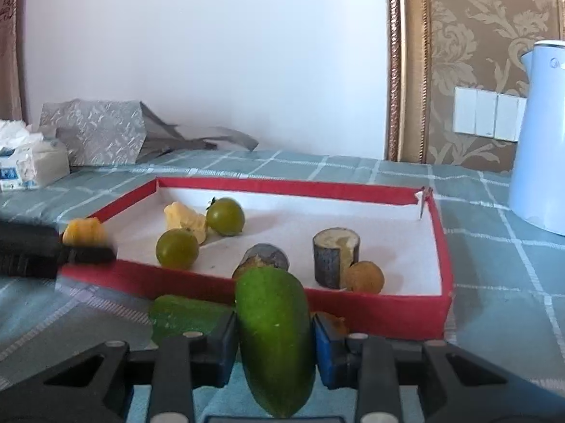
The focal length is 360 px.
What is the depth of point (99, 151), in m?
0.613
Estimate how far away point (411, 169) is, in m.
0.564
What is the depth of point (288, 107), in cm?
79.6
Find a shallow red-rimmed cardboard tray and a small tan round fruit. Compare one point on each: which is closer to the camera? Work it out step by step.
Shallow red-rimmed cardboard tray: pixel (286, 213), depth: about 38.5 cm
Small tan round fruit: pixel (364, 276), depth: about 23.7 cm
Comparison: 23.7 < 38.5
Closer to the camera: small tan round fruit
